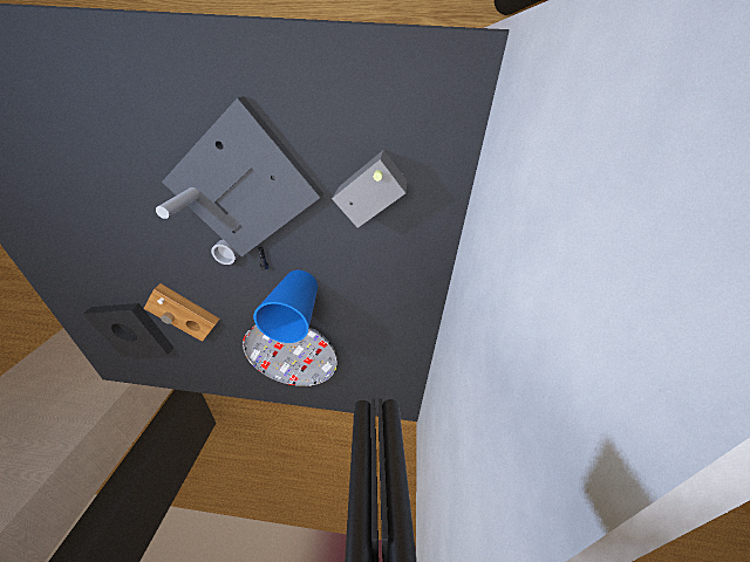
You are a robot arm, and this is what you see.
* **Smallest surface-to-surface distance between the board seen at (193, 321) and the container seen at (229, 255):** 136 mm
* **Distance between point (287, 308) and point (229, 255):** 122 mm
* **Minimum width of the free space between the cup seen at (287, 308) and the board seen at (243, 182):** 62 mm
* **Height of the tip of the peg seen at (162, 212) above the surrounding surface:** 64 mm
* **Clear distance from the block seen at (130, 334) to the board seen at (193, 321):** 24 mm
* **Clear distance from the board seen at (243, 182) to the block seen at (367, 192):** 24 mm
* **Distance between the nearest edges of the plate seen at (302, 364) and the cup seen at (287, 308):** 42 mm
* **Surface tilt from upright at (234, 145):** 90 deg
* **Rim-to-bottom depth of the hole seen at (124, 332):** 16 mm
